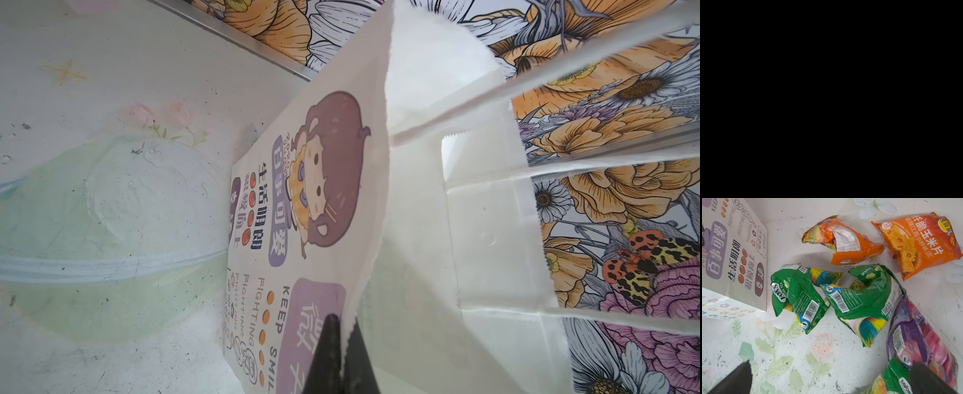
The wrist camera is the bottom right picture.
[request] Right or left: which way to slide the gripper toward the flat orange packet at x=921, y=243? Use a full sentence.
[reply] The flat orange packet at x=921, y=243 is positioned to the gripper's right.
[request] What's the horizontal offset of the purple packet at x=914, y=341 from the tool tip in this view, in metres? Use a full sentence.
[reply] The TCP must translate sideways to align with the purple packet at x=914, y=341, by 0.097 m to the right.
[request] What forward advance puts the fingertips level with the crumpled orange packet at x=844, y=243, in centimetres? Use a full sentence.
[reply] Only counting the approach direction, the crumpled orange packet at x=844, y=243 is forward of the fingertip plane by 21.4 cm.
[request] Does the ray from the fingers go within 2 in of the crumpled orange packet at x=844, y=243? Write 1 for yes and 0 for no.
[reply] 1
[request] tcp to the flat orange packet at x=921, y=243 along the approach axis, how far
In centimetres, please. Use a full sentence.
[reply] Depth-wise, along the approach, the flat orange packet at x=921, y=243 lies in front of the fingers by 23.4 cm.
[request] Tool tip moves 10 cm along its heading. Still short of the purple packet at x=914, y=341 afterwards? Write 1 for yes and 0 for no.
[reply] 0
